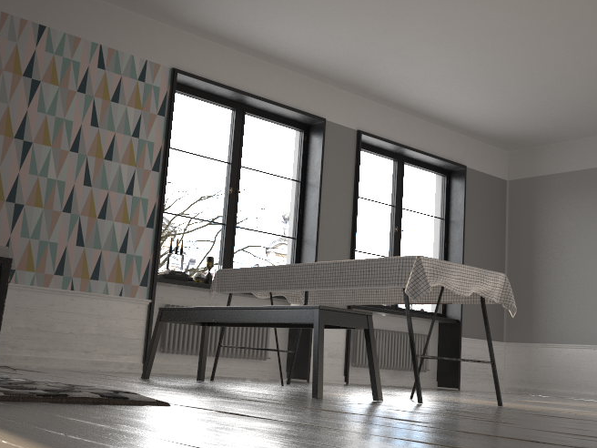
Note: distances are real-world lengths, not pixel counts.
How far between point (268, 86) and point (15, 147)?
2.62m

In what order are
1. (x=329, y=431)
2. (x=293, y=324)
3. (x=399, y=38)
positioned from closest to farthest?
(x=329, y=431), (x=293, y=324), (x=399, y=38)

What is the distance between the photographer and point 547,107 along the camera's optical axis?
28.0 ft

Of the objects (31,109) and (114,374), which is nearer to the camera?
(114,374)

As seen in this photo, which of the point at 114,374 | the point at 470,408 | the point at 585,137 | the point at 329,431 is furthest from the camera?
the point at 585,137

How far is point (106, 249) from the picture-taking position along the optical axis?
6460 mm

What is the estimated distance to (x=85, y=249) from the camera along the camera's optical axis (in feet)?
20.8

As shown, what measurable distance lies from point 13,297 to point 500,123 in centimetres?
571

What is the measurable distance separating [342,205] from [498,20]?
8.36 ft

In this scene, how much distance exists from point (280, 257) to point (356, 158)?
39706 mm

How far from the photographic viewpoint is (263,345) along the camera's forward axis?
25.1ft

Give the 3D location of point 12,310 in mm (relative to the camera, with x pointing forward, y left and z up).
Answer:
(5908, 2110, -633)

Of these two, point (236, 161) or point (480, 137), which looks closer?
point (236, 161)

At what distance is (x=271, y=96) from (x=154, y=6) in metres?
1.54

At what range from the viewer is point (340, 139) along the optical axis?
8.33 meters

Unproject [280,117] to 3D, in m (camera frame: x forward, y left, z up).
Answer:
(8.07, 0.18, 1.07)

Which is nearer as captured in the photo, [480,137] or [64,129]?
[64,129]

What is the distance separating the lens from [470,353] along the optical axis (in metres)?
9.42

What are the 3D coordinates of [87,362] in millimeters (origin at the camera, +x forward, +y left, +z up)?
(6250, 1639, -1079)

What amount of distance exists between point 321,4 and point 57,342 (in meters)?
3.36

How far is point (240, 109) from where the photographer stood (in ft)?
25.4

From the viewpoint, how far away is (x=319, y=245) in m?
8.00

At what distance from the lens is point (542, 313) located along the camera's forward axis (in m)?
9.55
